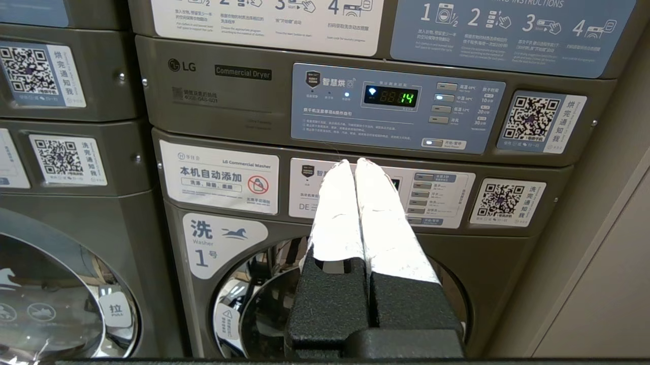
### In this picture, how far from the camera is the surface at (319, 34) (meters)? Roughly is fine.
0.40m

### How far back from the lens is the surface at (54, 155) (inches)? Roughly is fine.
20in

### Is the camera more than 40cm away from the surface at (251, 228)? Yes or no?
Yes

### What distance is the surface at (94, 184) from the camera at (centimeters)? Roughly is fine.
54cm

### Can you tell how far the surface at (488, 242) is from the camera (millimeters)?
559mm

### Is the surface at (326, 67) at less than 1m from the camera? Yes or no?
Yes

